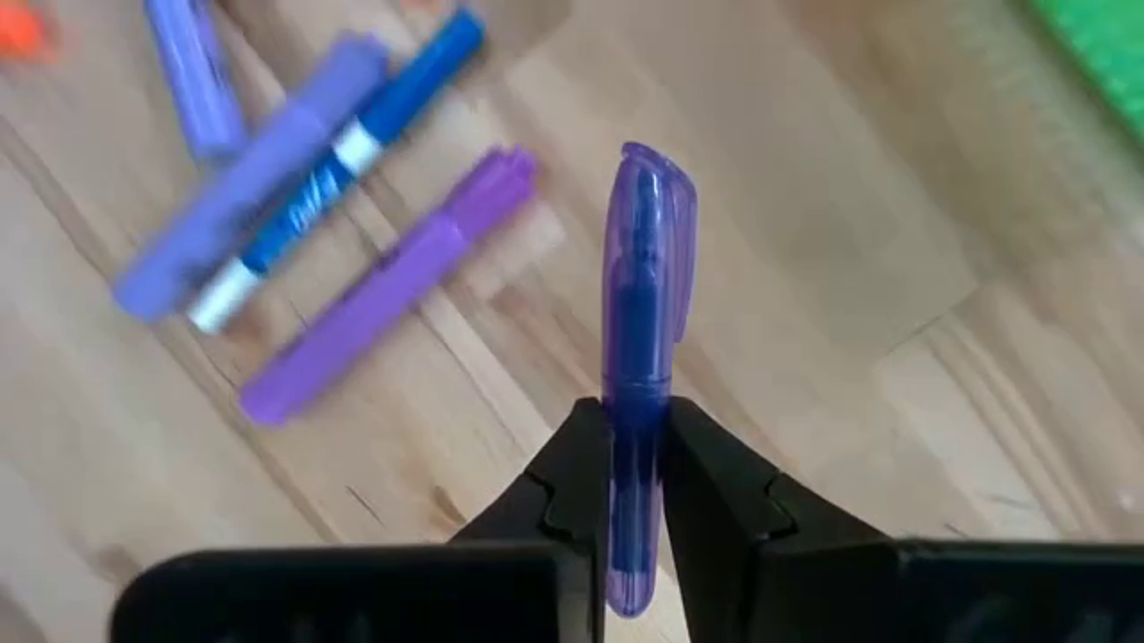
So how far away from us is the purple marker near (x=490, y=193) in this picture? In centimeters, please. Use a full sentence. The range from the camera to the purple marker near (x=490, y=193) is 16.9 centimeters.
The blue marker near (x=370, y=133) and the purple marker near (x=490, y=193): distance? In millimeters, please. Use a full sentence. The distance from the blue marker near (x=370, y=133) to the purple marker near (x=490, y=193) is 43 millimeters.
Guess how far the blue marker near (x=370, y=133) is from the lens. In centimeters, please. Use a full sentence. The blue marker near (x=370, y=133) has a depth from the camera of 17.5 centimeters.
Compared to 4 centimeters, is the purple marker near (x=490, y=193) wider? No
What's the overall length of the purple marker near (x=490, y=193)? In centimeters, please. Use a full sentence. The longest side of the purple marker near (x=490, y=193) is approximately 12.4 centimeters.
